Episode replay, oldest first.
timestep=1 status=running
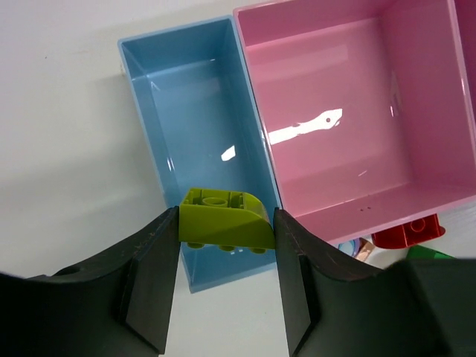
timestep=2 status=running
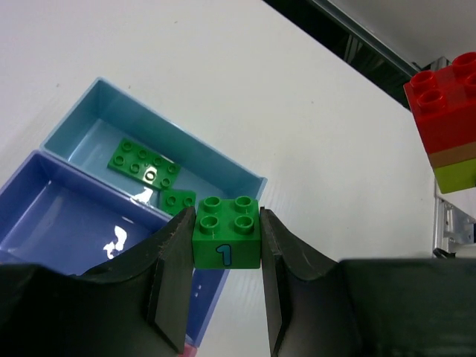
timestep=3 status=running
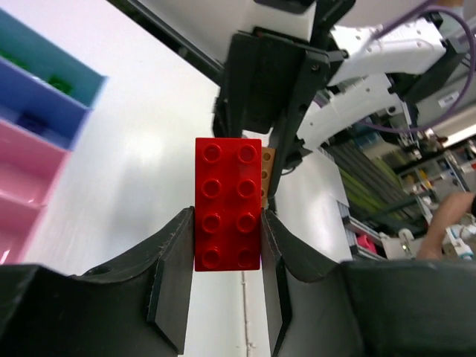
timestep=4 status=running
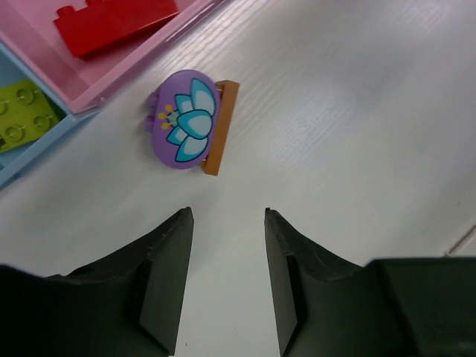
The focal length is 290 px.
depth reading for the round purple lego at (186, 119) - 18.5 cm
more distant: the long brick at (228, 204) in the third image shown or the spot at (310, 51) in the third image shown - the spot at (310, 51) in the third image shown
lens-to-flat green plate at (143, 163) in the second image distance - 28.5 cm
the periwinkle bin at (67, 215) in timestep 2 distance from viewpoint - 25.3 cm
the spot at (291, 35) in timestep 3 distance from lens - 24.1 cm
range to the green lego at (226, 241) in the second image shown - 12.9 cm
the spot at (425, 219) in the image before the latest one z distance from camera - 274.1 cm
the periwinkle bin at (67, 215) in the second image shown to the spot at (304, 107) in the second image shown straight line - 32.5 cm
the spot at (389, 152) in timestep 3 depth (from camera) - 475.2 cm
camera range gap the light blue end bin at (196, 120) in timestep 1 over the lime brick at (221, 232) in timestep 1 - 11.6 cm
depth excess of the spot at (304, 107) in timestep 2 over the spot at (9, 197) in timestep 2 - 22.0 cm
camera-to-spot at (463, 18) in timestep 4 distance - 25.7 cm
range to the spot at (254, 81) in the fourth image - 22.0 cm
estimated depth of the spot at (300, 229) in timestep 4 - 27.0 cm
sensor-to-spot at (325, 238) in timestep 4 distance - 28.1 cm
